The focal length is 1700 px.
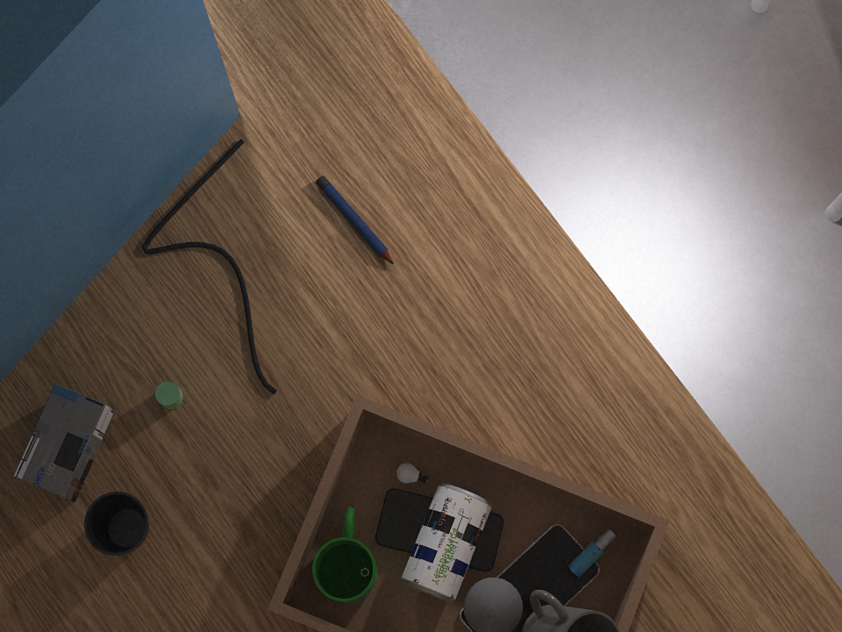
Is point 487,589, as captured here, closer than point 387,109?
Yes

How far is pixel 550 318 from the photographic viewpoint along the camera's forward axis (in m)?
2.03

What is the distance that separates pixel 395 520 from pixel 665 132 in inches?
43.75

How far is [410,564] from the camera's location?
6.294 feet

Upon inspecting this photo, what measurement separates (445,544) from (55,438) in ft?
1.50

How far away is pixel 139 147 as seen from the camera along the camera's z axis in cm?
184.6

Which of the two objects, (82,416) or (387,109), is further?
(387,109)

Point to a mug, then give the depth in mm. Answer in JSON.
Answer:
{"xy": [345, 566], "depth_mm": 1962}

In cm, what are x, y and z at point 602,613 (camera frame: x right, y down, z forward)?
(19.9, 32.6, 186.6)

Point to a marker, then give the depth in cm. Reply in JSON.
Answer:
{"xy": [353, 219], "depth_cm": 203.4}

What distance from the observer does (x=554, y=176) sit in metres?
2.82

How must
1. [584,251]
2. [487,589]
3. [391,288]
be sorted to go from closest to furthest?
[487,589], [391,288], [584,251]

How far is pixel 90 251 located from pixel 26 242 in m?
0.20

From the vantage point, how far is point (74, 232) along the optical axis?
1863mm

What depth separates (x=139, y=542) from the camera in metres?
1.90

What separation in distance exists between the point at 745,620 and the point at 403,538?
1.331ft

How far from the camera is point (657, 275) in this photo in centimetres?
278.6

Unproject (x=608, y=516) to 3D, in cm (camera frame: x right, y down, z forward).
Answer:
(21.8, 23.3, 197.8)

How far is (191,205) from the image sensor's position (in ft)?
6.73
